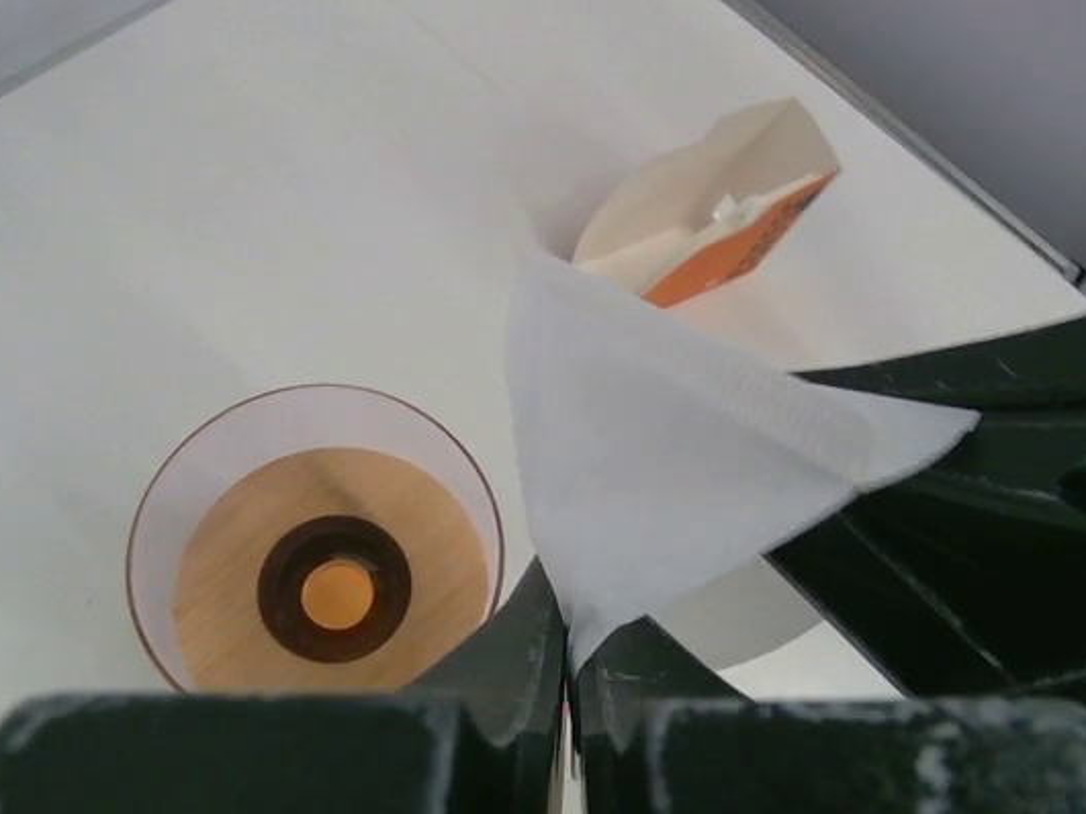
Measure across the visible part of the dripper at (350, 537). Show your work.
Actual size ≈ 13.5 cm
Opposite edges: (131, 537), (502, 537)
Apparent size = 502 − 131 = 371 px
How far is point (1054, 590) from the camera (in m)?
0.131
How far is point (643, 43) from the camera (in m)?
0.637
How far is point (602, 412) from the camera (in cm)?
14.1
